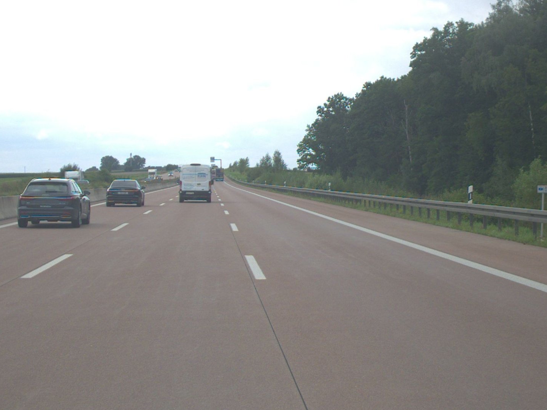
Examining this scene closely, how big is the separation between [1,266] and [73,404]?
13.5 meters

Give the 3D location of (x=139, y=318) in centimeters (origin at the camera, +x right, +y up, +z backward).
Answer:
(-144, -122, -1404)

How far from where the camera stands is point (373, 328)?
13385 mm

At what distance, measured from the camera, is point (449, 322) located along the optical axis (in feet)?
45.6

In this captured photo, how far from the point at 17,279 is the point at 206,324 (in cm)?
621

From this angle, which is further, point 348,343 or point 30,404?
point 348,343

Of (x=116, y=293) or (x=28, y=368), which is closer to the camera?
(x=28, y=368)

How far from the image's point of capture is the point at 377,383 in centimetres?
976

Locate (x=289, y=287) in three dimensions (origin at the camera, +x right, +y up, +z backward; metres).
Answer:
(0.22, -1.15, -18.16)

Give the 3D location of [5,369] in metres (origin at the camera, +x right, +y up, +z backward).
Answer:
(-2.11, -1.28, -10.25)

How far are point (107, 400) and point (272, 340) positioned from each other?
3.54 metres

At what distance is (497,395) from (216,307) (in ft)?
20.8

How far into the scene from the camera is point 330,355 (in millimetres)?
11316

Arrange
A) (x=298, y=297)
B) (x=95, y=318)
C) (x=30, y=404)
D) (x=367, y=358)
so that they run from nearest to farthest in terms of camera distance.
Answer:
(x=30, y=404) < (x=367, y=358) < (x=95, y=318) < (x=298, y=297)

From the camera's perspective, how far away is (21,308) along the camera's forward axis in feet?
49.4

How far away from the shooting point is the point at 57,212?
3609 centimetres

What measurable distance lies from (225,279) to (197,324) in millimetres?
5940

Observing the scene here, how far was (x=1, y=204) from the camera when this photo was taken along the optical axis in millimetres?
44496

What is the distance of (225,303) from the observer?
52.3 feet

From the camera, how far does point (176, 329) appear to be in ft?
42.9

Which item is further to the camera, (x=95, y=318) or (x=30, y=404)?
(x=95, y=318)

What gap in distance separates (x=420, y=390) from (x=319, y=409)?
1.07m

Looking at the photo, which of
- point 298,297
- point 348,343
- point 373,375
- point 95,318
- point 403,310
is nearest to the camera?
point 373,375
